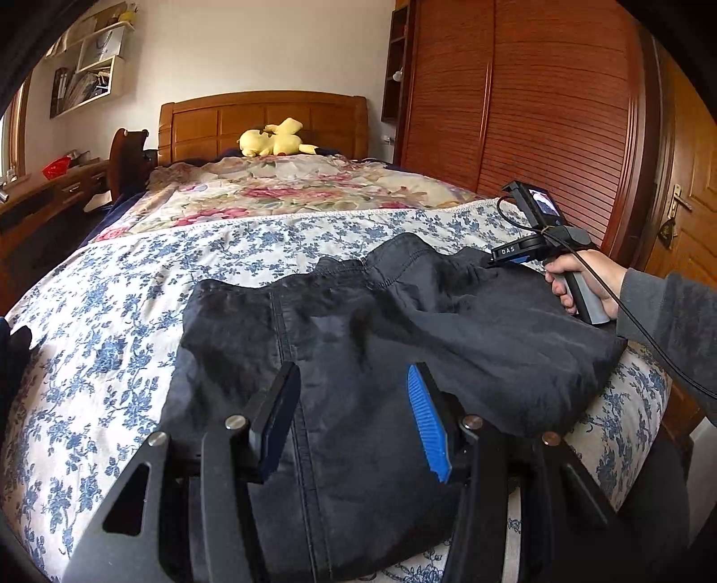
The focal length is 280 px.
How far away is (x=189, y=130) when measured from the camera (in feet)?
4.096

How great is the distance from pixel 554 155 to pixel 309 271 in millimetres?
958

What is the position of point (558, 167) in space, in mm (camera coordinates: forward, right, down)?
(701, 720, -464)

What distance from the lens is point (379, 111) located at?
175.9cm

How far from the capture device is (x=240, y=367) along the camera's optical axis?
19.4 cm

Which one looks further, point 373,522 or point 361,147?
point 361,147

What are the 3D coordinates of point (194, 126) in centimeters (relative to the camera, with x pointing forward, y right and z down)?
(125.4, -101.3, -107.8)

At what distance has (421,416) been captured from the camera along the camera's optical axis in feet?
0.318

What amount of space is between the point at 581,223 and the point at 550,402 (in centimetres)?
87.9

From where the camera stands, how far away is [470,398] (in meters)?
0.176

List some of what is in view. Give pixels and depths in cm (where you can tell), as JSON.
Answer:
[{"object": "floral quilt", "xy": [287, 189]}, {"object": "bed", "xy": [112, 314]}, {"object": "yellow plush toy", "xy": [274, 139], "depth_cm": 138.5}, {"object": "dark trousers", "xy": [359, 350], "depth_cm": 21.4}]

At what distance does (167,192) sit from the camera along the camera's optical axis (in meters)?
0.856

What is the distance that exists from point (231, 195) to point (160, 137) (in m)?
1.084

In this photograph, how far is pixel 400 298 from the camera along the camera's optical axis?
0.959 ft

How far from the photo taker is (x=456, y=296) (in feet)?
0.983

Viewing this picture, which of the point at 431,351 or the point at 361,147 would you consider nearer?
the point at 431,351

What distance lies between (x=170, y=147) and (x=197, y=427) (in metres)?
1.841

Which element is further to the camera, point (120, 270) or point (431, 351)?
point (120, 270)
